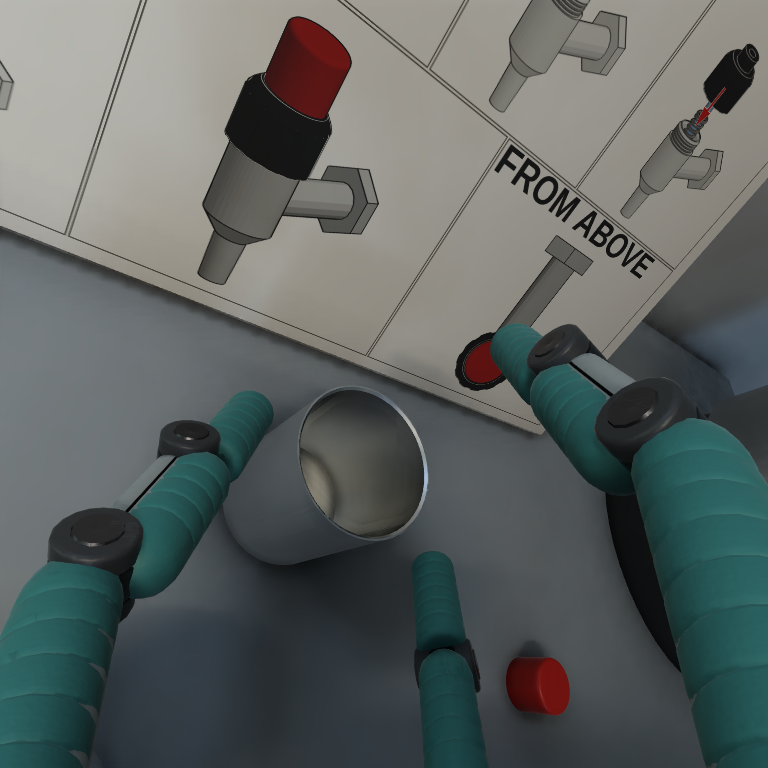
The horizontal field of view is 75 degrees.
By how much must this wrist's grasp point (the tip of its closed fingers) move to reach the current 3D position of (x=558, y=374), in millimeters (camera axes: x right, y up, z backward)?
(34, 27, 54)

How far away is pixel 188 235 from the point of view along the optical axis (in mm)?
222

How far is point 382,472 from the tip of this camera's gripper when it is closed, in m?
0.058

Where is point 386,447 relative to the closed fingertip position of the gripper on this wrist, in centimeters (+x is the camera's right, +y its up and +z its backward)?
(-0.4, -0.2, -5.2)

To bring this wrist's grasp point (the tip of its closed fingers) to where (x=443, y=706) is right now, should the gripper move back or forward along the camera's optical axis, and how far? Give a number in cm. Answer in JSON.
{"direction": "back", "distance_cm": 3.4}

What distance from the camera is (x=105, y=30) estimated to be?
17.5 cm

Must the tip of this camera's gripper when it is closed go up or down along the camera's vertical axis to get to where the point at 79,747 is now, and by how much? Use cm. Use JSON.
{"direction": "down", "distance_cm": 2.0}

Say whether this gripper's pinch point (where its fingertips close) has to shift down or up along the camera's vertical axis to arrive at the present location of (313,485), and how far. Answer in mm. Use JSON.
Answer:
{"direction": "down", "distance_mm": 24}

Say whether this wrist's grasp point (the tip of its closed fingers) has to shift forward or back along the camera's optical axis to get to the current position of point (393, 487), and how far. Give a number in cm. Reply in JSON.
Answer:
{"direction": "forward", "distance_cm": 4.8}

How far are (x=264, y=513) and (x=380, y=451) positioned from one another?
5.7 centimetres

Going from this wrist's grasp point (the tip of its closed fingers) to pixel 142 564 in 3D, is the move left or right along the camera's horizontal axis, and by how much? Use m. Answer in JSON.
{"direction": "left", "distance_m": 0.049}

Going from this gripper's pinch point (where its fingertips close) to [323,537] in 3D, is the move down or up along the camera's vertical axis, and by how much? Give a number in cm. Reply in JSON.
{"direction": "down", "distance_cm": 2.8}

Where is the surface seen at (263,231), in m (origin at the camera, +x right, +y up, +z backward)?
(-0.055, 0.070, -0.230)

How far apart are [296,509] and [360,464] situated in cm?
6.3

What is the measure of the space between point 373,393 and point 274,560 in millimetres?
83

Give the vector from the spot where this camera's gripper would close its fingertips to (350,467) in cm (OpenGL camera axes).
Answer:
(-2.1, -1.4, -7.3)

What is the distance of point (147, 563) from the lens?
0.093 metres

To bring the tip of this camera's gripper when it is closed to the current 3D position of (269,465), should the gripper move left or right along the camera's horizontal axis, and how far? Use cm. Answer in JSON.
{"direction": "left", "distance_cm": 4.7}

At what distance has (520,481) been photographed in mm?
343

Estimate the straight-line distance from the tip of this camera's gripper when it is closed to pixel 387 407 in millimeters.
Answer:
42
